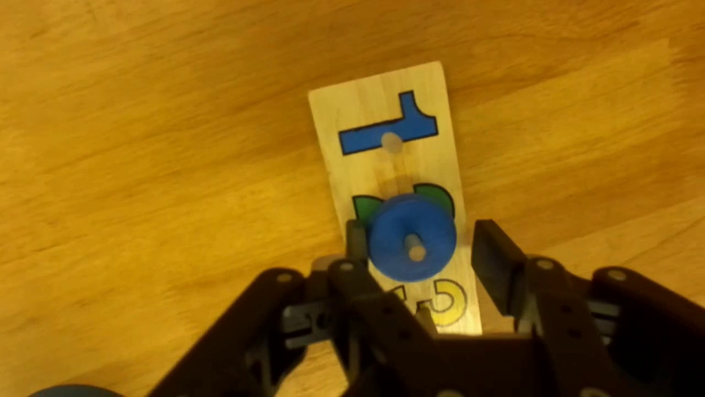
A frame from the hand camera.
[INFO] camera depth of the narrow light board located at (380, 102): 16.3 cm
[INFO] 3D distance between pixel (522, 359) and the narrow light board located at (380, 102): 10.9 cm
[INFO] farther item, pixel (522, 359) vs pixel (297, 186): pixel (297, 186)
